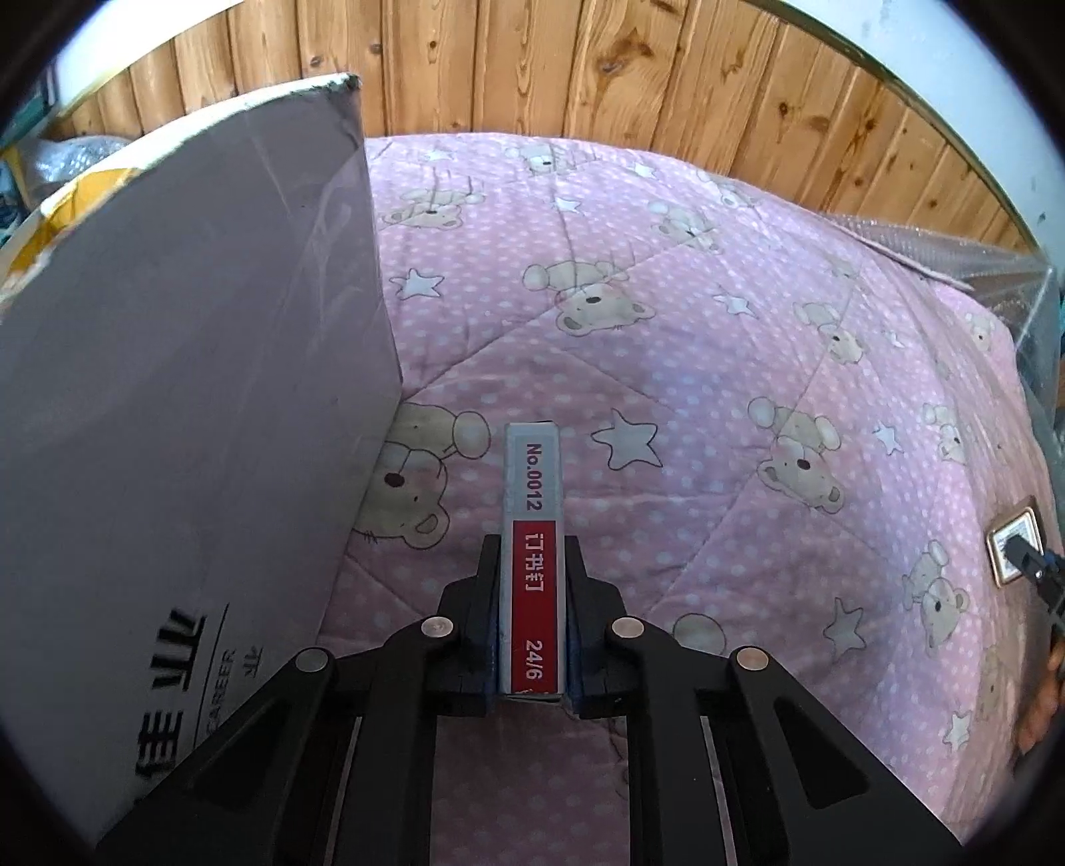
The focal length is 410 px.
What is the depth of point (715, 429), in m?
0.164
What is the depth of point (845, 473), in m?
0.159
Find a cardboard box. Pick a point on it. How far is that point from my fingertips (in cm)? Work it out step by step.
Where the fingertips would meet: at (526, 549), depth ~ 13.1 cm
Cardboard box: at (530, 572), depth ~ 8.8 cm
Forward = object depth - fingertip depth = 8.8 - 13.1 = -4.3 cm
Right of the fingertips ~ 0.1 cm
Down from the fingertips ~ -0.6 cm
Straight-line distance = sqrt(forward**2 + right**2 + down**2) = sqrt((-4.3)**2 + 0.1**2 + (-0.6)**2) = 4.3 cm
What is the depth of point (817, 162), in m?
0.285
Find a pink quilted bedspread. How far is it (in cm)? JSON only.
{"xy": [797, 434], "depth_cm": 16.7}
